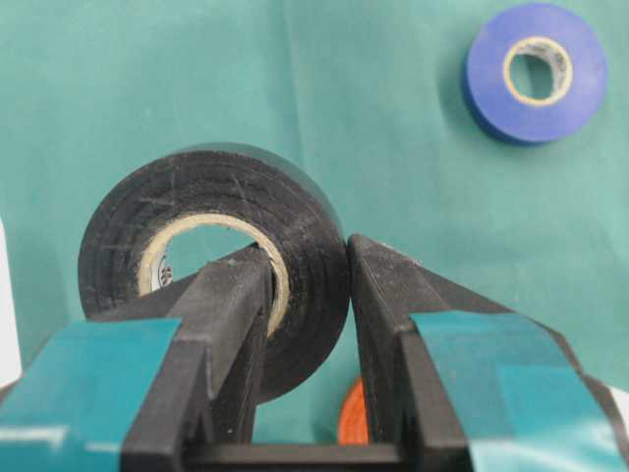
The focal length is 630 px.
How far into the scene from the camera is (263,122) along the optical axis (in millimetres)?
359

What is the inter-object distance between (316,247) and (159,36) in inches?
10.21

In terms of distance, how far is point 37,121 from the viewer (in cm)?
35.8

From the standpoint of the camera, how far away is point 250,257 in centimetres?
14.1

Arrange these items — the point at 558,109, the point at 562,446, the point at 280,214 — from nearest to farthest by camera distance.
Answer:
the point at 562,446 < the point at 280,214 < the point at 558,109

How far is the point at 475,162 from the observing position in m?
0.357

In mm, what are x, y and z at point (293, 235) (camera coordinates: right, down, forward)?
(-3, 1, 146)

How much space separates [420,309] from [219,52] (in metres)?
0.292

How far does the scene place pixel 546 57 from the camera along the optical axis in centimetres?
34.9

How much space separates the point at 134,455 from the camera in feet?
0.215

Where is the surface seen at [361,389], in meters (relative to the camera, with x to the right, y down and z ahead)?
(0.030, 0.085, 0.333)

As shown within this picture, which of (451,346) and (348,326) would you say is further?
(348,326)

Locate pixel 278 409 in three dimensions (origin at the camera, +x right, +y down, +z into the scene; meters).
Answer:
(-0.015, 0.099, 0.348)

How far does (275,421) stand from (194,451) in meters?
0.284

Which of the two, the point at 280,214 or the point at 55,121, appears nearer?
the point at 280,214

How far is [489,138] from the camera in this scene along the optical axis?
14.08 inches

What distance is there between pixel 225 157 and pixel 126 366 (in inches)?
2.81

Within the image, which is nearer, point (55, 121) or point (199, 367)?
point (199, 367)

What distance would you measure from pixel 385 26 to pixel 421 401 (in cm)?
32.2

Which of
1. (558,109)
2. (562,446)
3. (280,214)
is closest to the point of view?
(562,446)

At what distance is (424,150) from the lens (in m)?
0.358

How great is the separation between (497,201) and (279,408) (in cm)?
17.0

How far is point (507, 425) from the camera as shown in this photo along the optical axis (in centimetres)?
6.8
